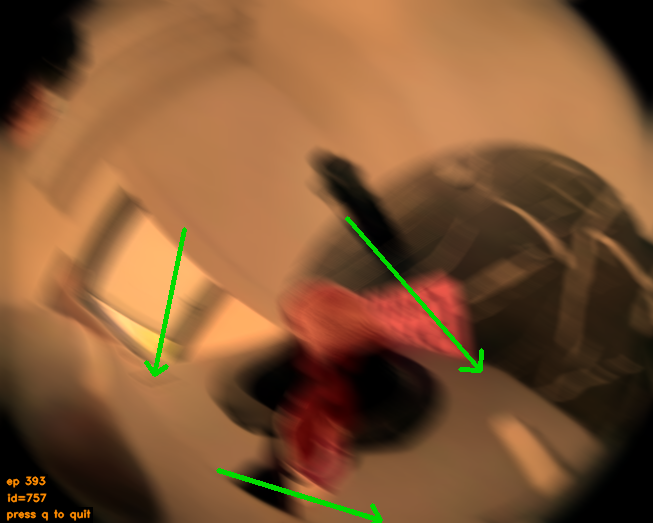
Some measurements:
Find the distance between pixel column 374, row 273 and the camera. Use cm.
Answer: 28.9
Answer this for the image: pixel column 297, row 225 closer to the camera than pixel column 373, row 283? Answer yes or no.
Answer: No.
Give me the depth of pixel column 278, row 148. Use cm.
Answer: 72.3
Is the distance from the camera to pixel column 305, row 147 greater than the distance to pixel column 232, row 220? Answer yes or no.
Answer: Yes.
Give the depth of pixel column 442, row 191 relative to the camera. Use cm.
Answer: 29.9
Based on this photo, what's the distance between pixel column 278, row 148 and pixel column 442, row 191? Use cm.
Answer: 82.6
